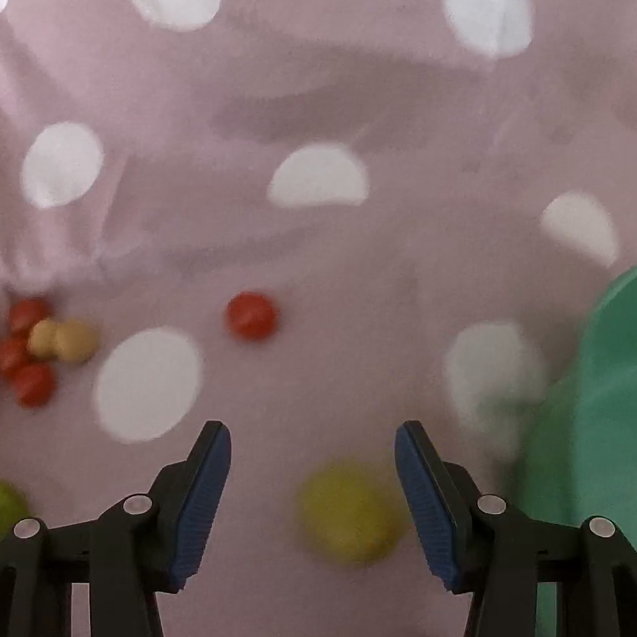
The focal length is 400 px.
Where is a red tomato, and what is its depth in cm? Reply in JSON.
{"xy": [252, 314], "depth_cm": 20.4}
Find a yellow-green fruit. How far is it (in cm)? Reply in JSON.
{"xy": [351, 519], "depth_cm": 13.9}
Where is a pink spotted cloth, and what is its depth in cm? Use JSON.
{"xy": [415, 115], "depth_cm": 23.7}
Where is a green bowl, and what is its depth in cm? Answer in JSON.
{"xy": [635, 436], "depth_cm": 15.8}
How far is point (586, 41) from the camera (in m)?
0.176
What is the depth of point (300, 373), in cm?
20.2
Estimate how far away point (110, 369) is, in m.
0.216
